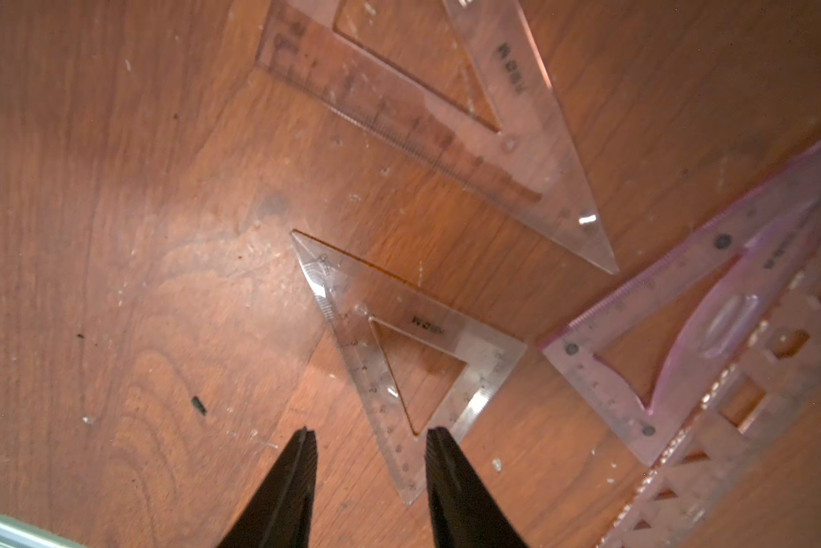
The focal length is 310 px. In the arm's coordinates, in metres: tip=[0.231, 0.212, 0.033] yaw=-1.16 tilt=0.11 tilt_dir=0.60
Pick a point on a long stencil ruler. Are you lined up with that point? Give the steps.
Long stencil ruler: pixel (718, 412)
Going straight down, the gripper lands at: (380, 392)
Error right in the picture ≈ 0.127 m
Error up in the picture ≈ -0.005 m
Picture right, in the arm's axes = (cos(yaw), sin(yaw)) = (cos(-1.16), sin(-1.16)) = (0.399, -0.917)
Picture up, in the arm's axes = (-sin(yaw), cos(yaw)) = (0.917, 0.399)
Move = error right · picture right + error up · picture up = 0.127 · (0.399, -0.917) + (-0.005) · (0.917, 0.399) = (0.046, -0.118) m
New position = tip + move = (0.231, 0.212) + (0.046, -0.118) = (0.277, 0.094) m
Distance to move = √(0.046² + (-0.118)²) = 0.127 m
Lined up (within 0.02 m)? 0.127 ≥ 0.02, so no
